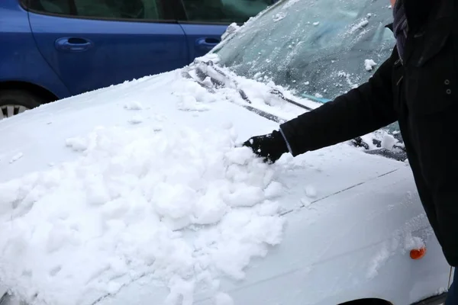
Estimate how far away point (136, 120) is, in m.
2.178
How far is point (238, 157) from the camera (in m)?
1.831
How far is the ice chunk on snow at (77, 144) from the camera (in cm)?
201.0
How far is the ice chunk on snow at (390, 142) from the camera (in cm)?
190.1
